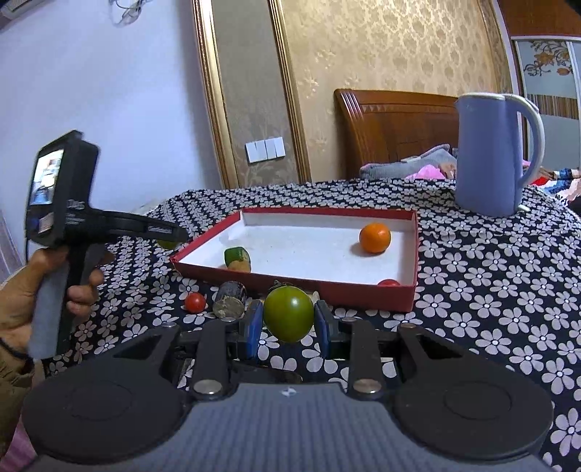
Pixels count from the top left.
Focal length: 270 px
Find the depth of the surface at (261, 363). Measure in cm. About 21.0 cm
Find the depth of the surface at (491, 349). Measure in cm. About 16.9 cm
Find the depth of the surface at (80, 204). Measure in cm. About 15.6 cm
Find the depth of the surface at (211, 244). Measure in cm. About 43.7 cm
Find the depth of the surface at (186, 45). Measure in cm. About 93.8 cm
